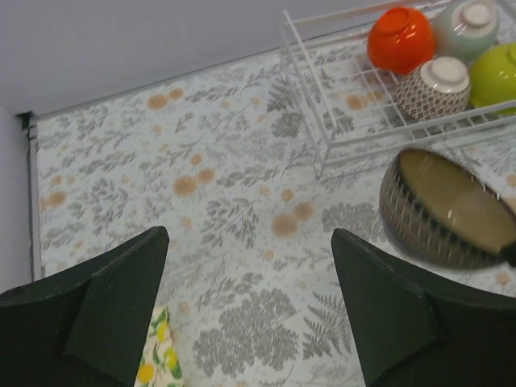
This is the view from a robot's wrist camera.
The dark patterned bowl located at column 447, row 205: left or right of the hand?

right

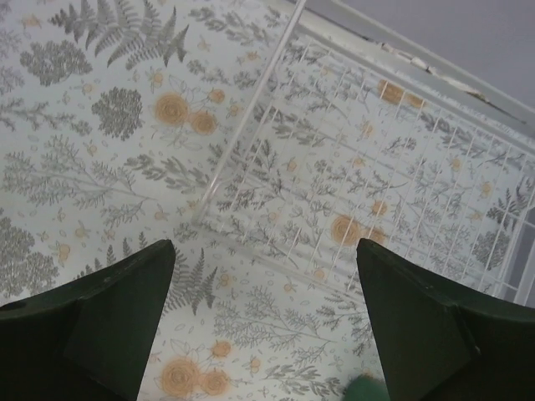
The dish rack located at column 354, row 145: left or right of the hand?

right

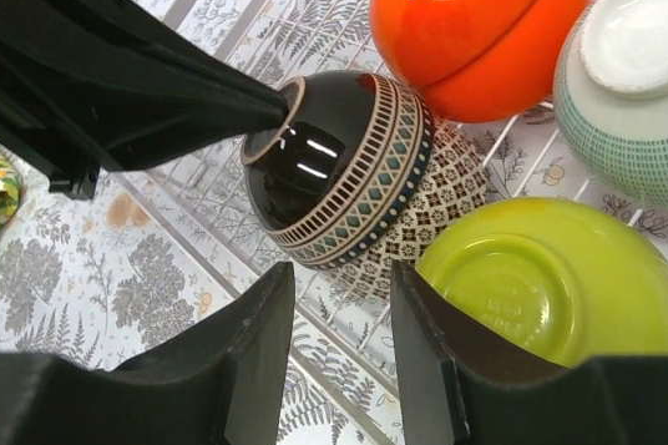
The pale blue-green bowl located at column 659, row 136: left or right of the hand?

right

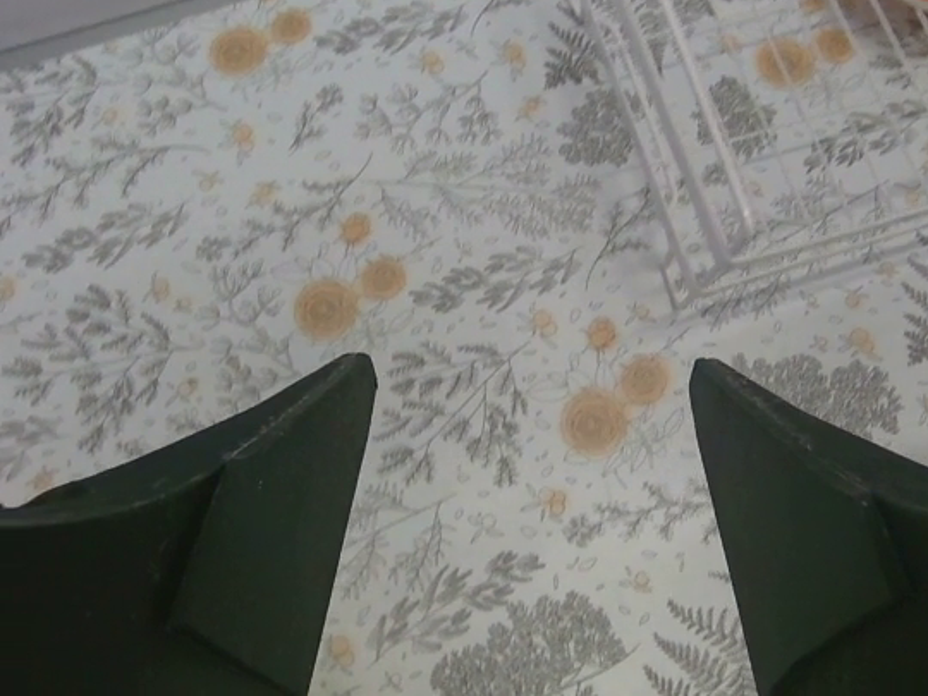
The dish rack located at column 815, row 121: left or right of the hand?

right

